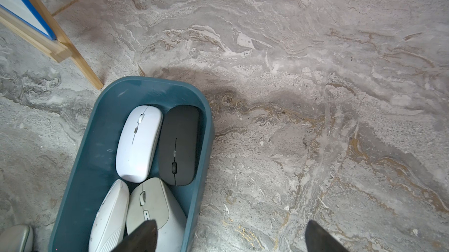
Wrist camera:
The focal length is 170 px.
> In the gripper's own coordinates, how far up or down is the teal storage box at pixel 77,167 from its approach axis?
4.2 centimeters down
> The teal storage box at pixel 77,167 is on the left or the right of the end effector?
left
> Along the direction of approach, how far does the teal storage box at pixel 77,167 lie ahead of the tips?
10.7 centimeters
